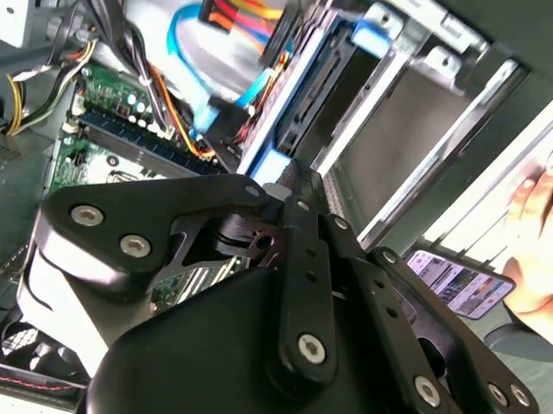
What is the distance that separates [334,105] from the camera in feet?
0.573

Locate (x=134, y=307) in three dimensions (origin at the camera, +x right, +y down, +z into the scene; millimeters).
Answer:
(-29, 21, 71)

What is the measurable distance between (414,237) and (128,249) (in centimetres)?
16.3

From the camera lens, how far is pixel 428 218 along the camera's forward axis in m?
0.184

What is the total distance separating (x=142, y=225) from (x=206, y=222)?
0.031 m

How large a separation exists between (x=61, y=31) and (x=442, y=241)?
423 millimetres

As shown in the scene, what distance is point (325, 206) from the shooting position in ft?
0.448

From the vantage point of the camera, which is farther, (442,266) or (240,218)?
(442,266)

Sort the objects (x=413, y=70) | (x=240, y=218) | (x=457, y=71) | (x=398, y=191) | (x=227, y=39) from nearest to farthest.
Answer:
(x=240, y=218) < (x=457, y=71) < (x=398, y=191) < (x=413, y=70) < (x=227, y=39)

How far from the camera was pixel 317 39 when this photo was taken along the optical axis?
164 mm

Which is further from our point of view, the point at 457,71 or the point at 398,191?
the point at 398,191

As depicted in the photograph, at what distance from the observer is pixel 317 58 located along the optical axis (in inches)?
6.77

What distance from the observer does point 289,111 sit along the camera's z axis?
7.20 inches

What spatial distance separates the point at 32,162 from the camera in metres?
0.311

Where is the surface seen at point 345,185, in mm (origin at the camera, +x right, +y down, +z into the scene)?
(62, -17, 306)

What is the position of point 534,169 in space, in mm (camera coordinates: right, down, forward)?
(278, -38, 363)

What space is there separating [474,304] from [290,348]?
48.8cm

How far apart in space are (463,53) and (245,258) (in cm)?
13.5

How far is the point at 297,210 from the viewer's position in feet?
0.376

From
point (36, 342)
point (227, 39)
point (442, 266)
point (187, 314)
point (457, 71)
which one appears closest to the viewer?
point (187, 314)

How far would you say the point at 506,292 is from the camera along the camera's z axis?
0.444 meters

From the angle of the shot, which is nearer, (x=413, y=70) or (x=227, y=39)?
(x=413, y=70)

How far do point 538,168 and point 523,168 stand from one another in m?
0.017
